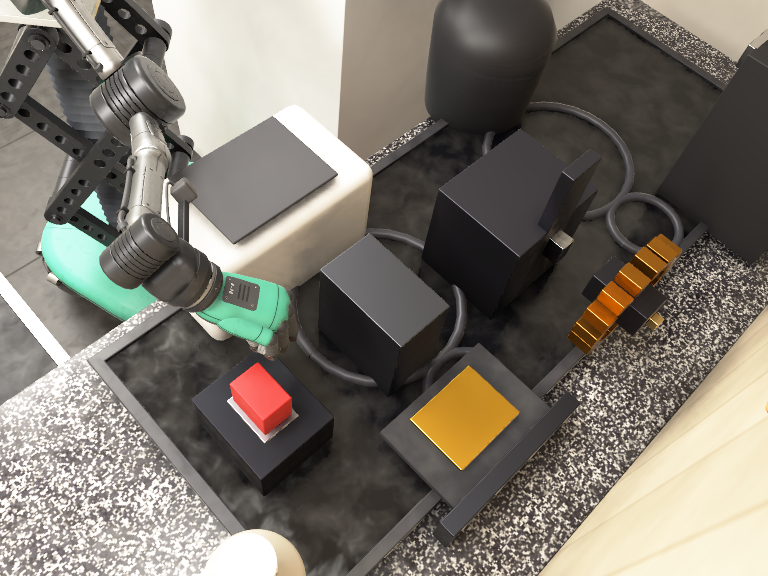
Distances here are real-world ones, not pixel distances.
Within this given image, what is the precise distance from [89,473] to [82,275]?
0.99m

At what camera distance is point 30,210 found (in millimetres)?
2190

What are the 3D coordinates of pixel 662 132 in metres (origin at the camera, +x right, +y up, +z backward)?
(0.522, 0.291, -1.326)

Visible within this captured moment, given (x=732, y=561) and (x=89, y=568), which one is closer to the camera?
(x=732, y=561)

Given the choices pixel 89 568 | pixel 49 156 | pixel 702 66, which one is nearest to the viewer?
pixel 89 568

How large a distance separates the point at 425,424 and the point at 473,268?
0.789 ft

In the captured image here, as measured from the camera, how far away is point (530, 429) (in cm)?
94.2

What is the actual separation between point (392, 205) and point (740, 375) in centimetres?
59.5

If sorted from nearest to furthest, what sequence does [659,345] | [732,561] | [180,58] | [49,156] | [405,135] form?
[732,561]
[659,345]
[405,135]
[180,58]
[49,156]

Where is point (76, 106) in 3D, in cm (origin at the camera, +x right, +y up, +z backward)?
(-61.0, 36.0, -140.3)

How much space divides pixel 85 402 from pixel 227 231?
31.8cm

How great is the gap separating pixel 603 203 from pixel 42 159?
6.080ft

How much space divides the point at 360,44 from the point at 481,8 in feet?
1.25

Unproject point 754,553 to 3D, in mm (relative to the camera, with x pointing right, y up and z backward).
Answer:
(163, -117, -311)

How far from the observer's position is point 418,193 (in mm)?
1194

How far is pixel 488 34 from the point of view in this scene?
1118 mm

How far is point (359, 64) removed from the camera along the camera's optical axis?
4.895 feet

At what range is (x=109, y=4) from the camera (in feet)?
4.48

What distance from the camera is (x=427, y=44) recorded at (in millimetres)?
1638

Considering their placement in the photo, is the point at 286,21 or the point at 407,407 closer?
the point at 407,407

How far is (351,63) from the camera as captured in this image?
1.47m

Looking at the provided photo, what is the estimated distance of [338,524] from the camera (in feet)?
2.96

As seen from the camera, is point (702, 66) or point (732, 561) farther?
point (702, 66)
